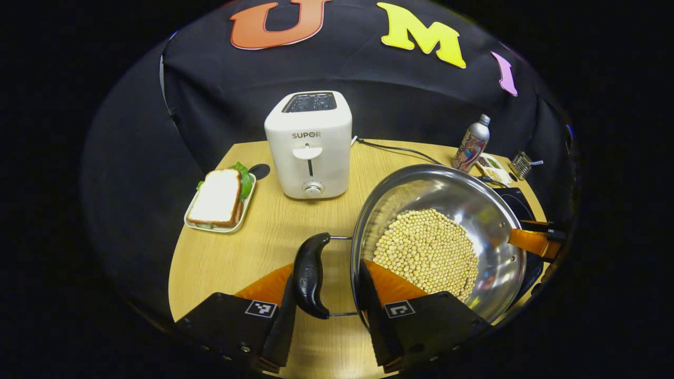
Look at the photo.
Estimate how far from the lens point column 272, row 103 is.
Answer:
About 432mm
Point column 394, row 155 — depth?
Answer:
About 400mm
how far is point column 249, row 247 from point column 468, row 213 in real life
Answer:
About 359mm
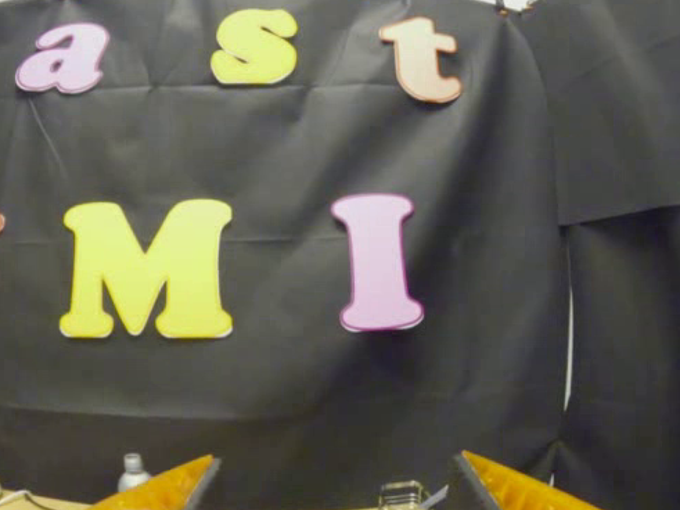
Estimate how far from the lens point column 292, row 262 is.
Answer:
About 899mm
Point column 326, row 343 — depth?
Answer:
About 861mm
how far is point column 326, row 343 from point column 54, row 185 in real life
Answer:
About 705mm
